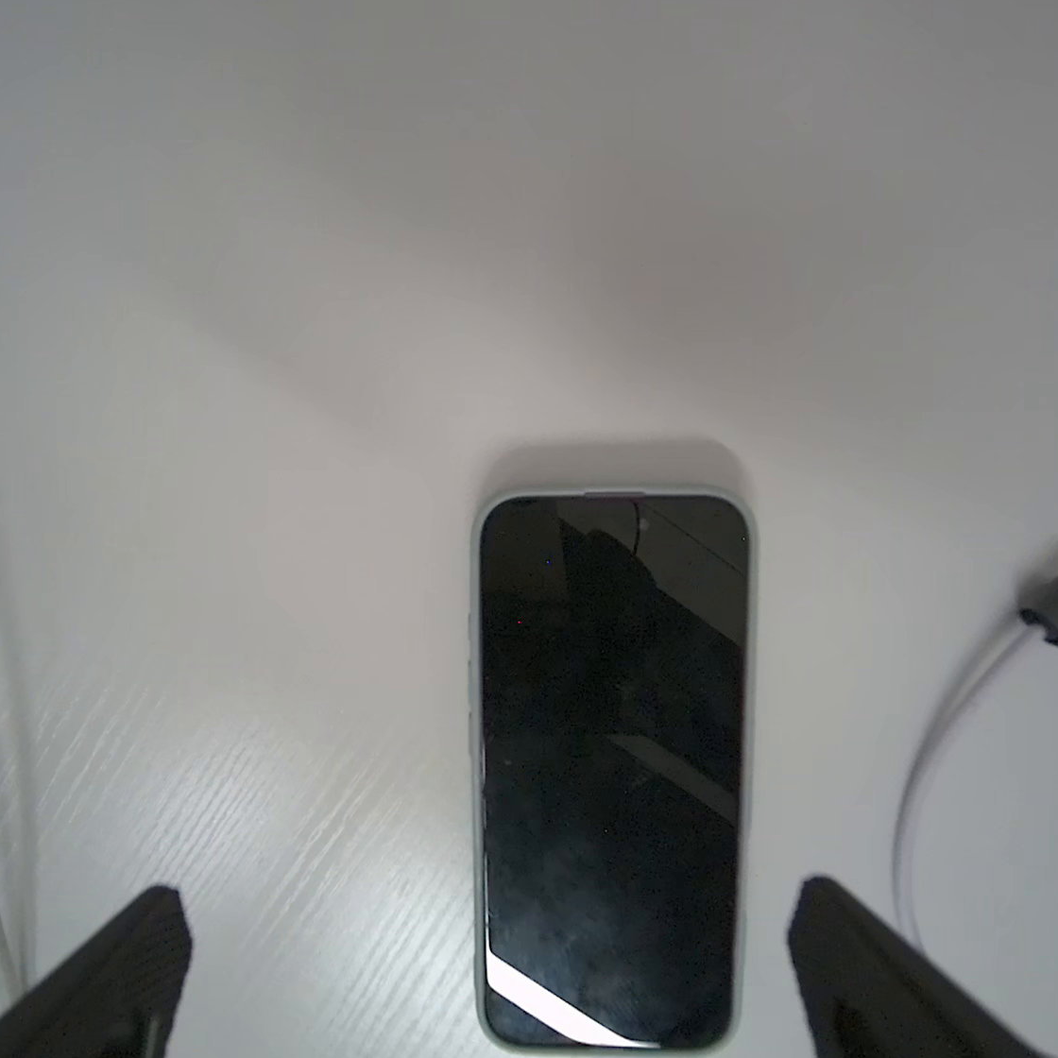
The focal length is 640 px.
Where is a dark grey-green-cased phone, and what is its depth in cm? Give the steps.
Pixel: (615, 774)
Endpoints: (474, 767), (746, 767)
Apparent size = 746 − 474 = 272 px
True size ≈ 7.7 cm
Depth = focal length × true size / apparent size = 640 × 7.7 / 272 = 18.1 cm
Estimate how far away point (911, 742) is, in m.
0.182
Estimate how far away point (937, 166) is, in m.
0.169
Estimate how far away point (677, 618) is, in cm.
17.6
